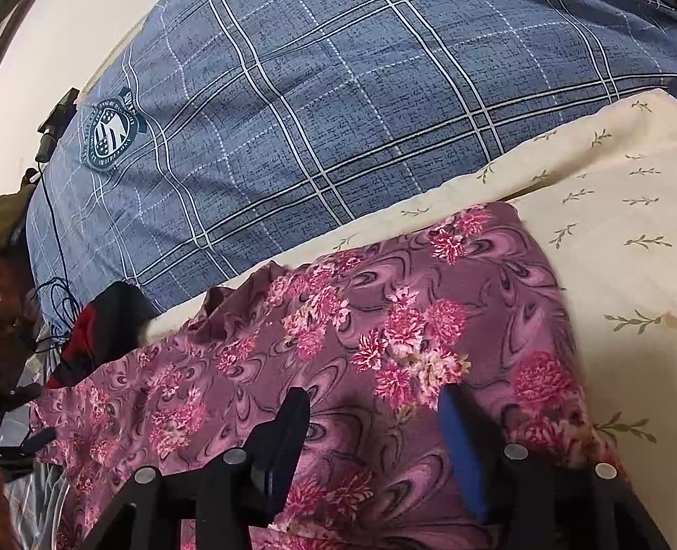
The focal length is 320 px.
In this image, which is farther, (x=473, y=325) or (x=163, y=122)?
(x=163, y=122)

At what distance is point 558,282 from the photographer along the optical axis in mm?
124

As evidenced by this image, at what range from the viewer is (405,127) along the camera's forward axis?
0.244 meters

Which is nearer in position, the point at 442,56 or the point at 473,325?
the point at 473,325

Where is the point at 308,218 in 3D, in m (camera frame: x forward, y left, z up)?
(0.295, 0.029, 0.053)

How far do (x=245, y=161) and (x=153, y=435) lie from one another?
0.256 meters

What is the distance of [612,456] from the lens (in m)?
0.060

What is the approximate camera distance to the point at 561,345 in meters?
0.095

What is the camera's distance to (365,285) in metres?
0.179

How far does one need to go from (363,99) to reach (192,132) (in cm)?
18.5

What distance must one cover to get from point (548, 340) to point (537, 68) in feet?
0.801

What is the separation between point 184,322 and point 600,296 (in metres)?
0.376

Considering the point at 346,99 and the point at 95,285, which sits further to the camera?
the point at 95,285

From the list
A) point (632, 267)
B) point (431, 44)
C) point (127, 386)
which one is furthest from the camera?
point (127, 386)

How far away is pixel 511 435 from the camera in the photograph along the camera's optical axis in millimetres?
84

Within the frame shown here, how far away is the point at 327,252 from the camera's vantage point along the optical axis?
27.3 centimetres

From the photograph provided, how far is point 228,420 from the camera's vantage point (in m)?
0.171

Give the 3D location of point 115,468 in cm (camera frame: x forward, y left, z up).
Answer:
(17.9, 19.0, -14.9)

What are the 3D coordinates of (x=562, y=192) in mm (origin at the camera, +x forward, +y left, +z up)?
(179, -153, 62)

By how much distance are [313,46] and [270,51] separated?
4.3 cm

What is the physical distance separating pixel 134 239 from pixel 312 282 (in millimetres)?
291

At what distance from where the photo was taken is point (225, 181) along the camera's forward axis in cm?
30.3

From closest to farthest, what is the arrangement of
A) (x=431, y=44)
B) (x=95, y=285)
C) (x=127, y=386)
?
1. (x=431, y=44)
2. (x=127, y=386)
3. (x=95, y=285)
